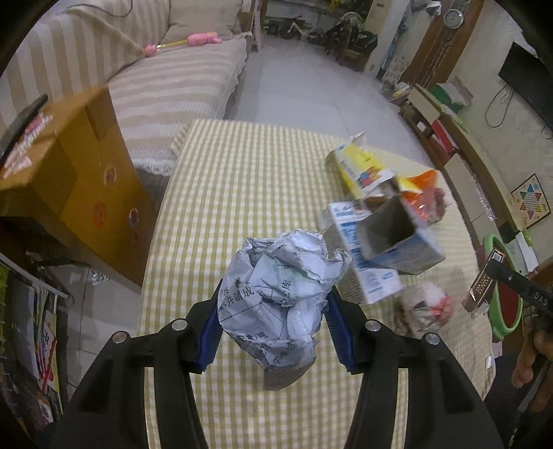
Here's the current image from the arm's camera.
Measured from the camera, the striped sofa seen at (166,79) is 0.499 meters away.
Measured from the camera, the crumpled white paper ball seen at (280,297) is 0.087 meters away.
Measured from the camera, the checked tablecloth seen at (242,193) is 0.251 meters away.
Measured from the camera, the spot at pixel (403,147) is 1.289 meters away.
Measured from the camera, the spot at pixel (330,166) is 0.304 meters away.
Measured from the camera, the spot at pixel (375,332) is 0.069 meters away.
